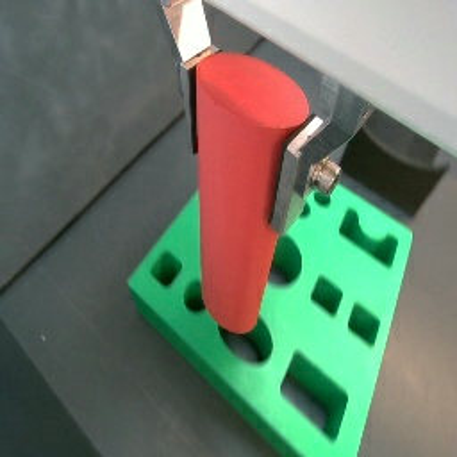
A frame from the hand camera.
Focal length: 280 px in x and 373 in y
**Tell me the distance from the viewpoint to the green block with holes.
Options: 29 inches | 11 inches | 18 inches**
11 inches

